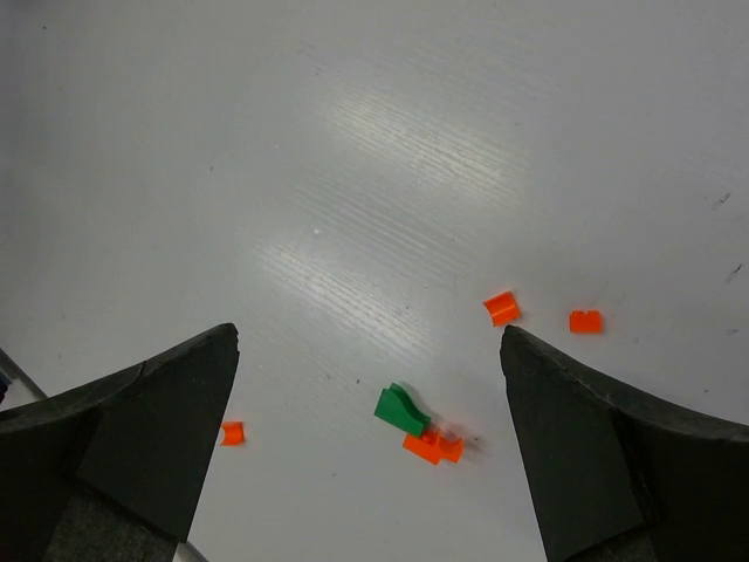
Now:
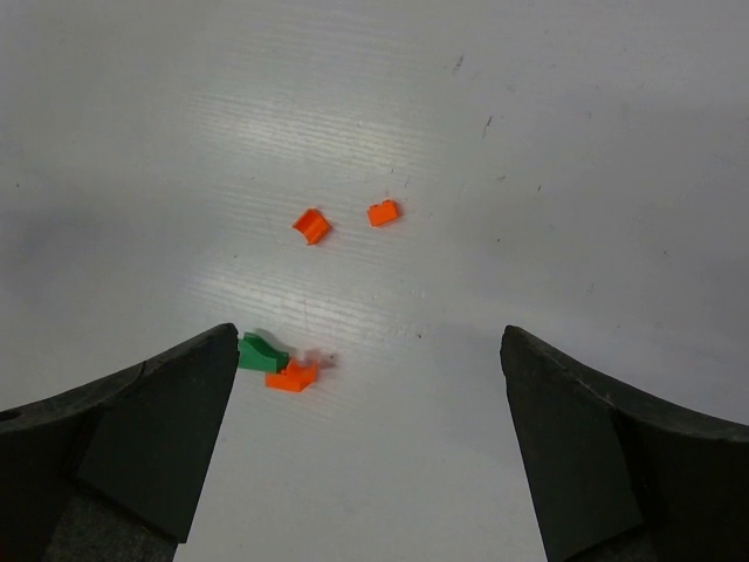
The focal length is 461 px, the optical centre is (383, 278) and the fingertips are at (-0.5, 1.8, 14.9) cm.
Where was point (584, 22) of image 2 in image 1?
out of view
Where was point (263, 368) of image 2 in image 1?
[406, 428]
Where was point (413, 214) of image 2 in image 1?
[616, 334]
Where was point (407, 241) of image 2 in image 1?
[600, 358]
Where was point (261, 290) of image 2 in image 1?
[423, 349]
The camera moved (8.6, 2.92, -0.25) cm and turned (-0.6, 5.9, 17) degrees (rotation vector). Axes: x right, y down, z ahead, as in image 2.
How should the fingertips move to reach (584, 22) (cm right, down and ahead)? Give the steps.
Match in image 1: out of view, so can't triangulate
Depth by eye ≈ 22.4 cm
Right of the camera ≈ 9.9 cm
Down from the camera ≈ -12.6 cm
Offset = (right, down, depth) − fingertips = (9.9, -12.6, 22.4) − (-0.5, 1.8, 14.9) = (10.4, -14.4, 7.5) cm
Is that point where the fingertips would close? no
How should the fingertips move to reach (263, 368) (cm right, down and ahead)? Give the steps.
Match in image 1: (406, 428)
Lens distortion: small
Without the rotation = (406, 428) rotated by (0.6, -5.9, -17) degrees = (401, 416)
Parallax in x = 401 − 263 = 138 px
Pixels from centre = 401 − 383 = 18 px
Depth = (focal length × move right − pixels from centre × move ahead) ÷ parallax = (461 × 8.6 − 18 × (-0.25)) ÷ 138 = (3964.6 − (-4.5)) ÷ 138 = 3969.1 ÷ 138 = 28.8 cm
Right of the camera = (x − centre x) × depth ÷ focal length = (263 − 383) × 28.8 ÷ 461 = -7.5 cm
Down from the camera = (y − centre y) × depth ÷ focal length = (368 − 278) × 28.8 ÷ 461 = 5.6 cm
Offset = (right, down, depth) − fingertips = (-7.5, 5.6, 28.8) − (-0.5, 1.8, 14.9) = (-7.0, 3.8, 13.9) cm
Is that point where the fingertips would close? no
